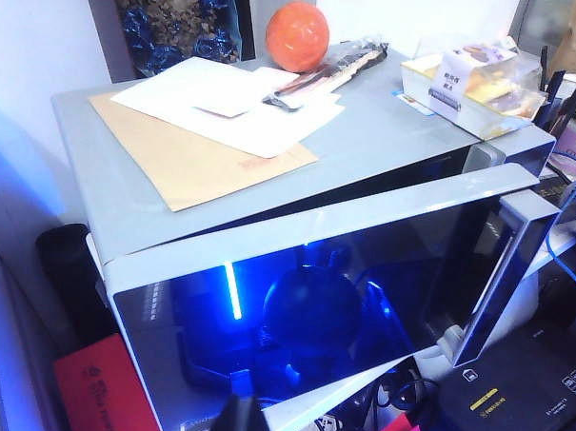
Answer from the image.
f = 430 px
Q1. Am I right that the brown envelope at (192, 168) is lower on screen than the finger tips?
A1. no

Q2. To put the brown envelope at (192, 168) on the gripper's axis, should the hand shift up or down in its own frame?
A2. down

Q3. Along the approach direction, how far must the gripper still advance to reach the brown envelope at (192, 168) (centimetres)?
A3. 28.7

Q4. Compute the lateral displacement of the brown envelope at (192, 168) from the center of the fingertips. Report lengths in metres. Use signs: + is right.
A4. -0.074

